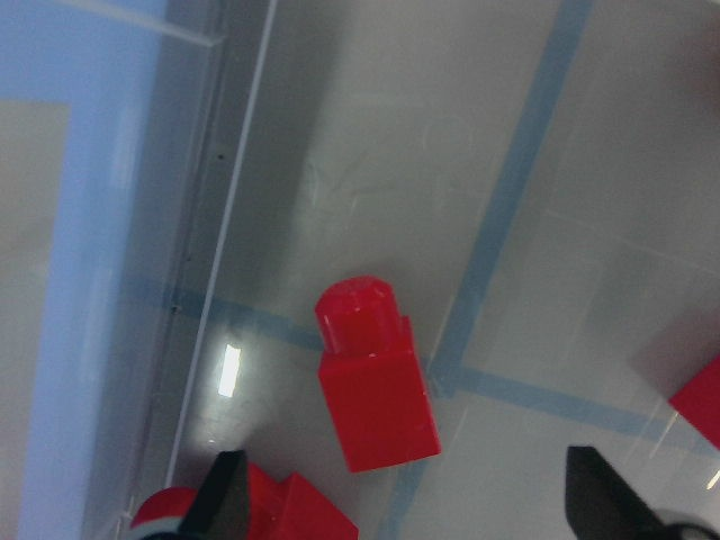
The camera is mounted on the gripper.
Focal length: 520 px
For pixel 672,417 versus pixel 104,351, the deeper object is pixel 672,417.
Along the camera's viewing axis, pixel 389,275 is 192 millimeters out.
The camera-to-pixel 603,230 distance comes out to 186 millimeters.
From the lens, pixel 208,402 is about 208 millimeters away.
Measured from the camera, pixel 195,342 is 201 millimeters away.
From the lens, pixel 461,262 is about 190 millimeters away.
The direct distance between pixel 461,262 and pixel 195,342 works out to 106 millimeters.
